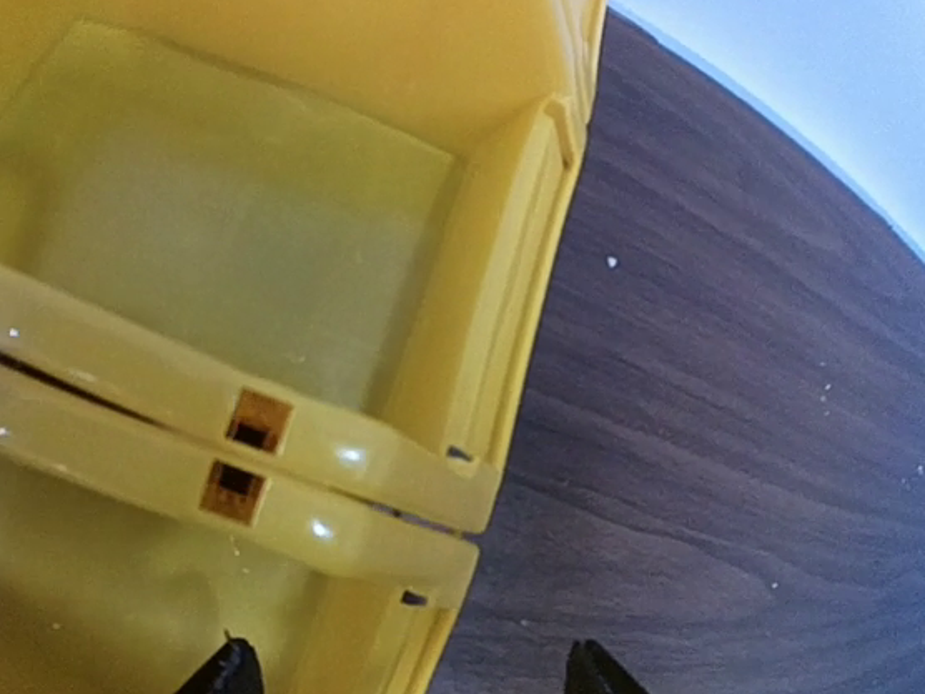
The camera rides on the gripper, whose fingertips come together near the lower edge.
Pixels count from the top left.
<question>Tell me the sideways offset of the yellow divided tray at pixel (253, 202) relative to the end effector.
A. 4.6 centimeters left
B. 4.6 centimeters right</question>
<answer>A</answer>
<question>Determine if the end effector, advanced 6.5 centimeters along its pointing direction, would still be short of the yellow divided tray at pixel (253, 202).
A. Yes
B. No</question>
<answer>A</answer>
